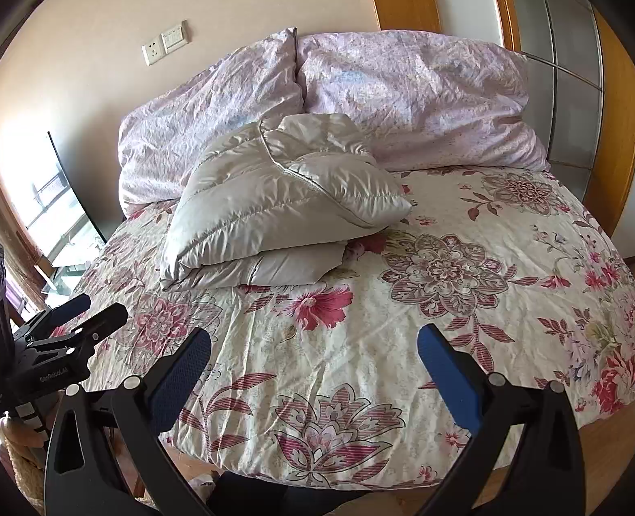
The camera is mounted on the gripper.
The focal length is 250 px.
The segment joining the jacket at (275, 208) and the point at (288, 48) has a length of 18.2 inches.
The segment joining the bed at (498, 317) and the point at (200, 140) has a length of 26.1 inches.
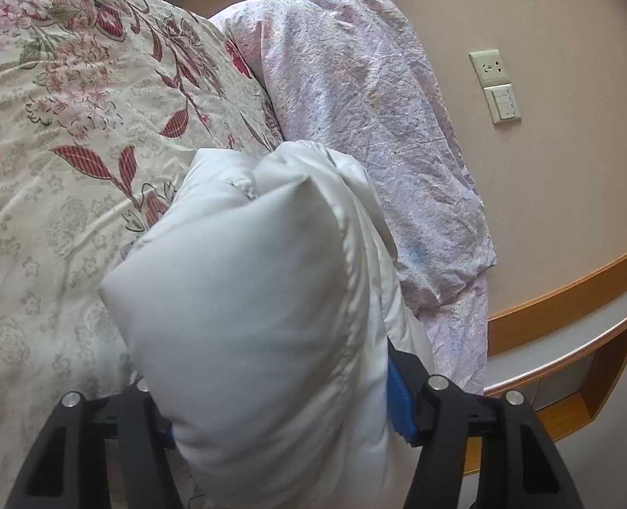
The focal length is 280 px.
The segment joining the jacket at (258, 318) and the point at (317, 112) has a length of 14.1 inches.
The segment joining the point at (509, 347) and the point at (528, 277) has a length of 9.9 inches.
